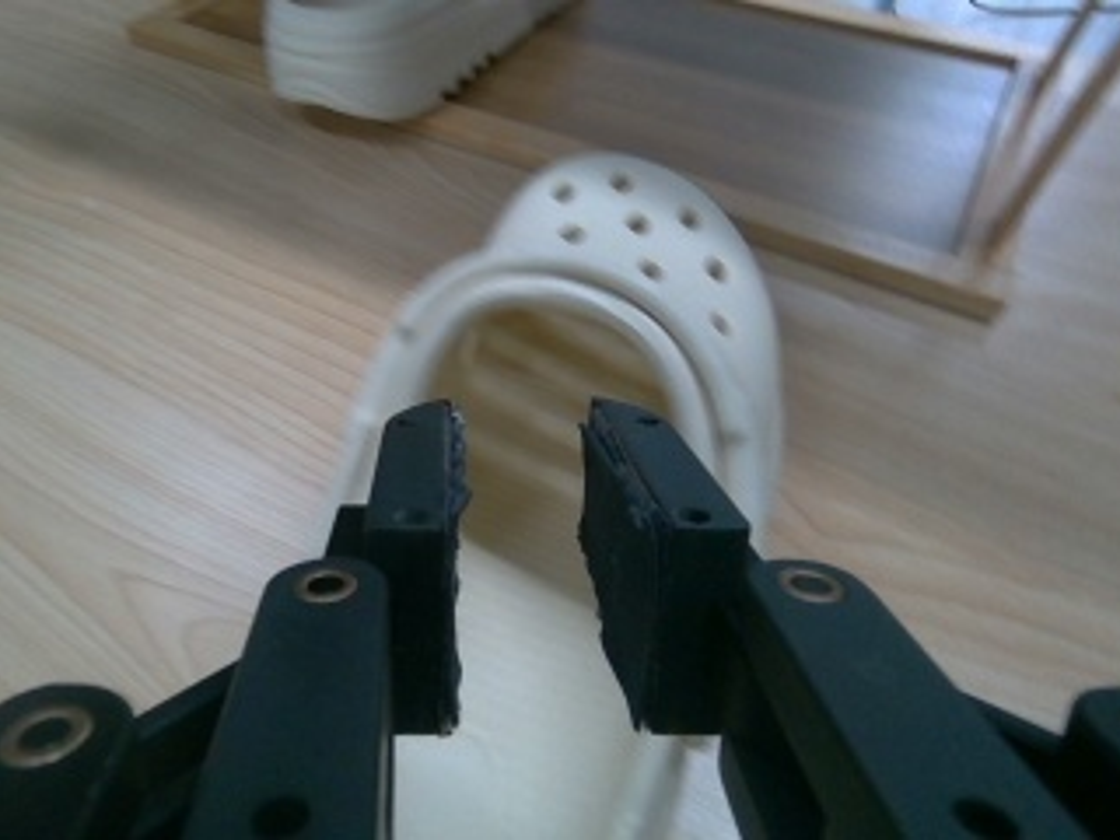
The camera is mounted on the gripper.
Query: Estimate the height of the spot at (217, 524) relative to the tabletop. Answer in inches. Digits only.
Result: 0.0
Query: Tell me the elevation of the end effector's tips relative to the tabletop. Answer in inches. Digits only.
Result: 4.5
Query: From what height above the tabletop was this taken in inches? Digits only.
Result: 8.2
